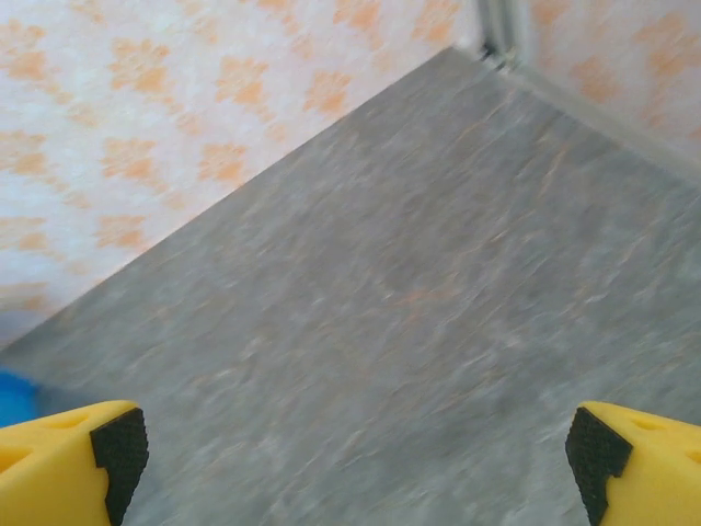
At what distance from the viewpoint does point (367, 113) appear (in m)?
0.489

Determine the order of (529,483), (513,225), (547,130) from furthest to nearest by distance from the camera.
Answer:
(547,130), (513,225), (529,483)

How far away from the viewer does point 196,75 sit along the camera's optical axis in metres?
0.416

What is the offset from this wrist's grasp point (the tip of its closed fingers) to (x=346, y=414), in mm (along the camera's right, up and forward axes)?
(-6, -75, 210)

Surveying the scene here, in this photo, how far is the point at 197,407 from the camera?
35.7 centimetres

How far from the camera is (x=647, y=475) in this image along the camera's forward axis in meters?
0.069

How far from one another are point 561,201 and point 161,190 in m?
0.406

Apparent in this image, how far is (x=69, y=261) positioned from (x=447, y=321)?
43.7cm

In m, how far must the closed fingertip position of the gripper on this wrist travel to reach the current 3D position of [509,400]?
0.205

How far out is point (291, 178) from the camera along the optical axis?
47.8 cm

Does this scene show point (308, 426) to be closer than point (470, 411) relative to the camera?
No

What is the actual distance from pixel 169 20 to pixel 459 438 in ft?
1.363

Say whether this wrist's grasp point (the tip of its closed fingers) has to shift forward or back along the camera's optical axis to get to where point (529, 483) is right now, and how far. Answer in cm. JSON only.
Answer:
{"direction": "forward", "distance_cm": 14.5}

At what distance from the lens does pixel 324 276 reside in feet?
1.248

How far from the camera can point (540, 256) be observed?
1.017 feet

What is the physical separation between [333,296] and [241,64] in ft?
0.831

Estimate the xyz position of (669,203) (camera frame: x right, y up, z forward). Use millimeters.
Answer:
(218, 39, 294)

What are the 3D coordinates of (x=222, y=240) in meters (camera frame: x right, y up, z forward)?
(-0.144, 0.021, 0.465)

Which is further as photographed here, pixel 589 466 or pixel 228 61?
pixel 228 61

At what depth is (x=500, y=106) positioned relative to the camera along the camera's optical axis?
41.0cm

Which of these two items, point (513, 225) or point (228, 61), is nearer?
point (513, 225)

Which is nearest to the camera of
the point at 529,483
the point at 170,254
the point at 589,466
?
the point at 589,466

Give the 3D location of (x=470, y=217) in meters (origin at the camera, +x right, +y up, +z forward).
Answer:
(0.095, 0.035, 0.353)

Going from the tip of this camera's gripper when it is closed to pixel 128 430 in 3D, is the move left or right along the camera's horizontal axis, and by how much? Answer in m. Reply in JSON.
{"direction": "left", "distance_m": 0.047}

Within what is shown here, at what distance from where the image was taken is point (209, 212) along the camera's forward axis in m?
0.506

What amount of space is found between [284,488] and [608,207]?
0.998 feet

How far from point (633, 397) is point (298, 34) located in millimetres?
417
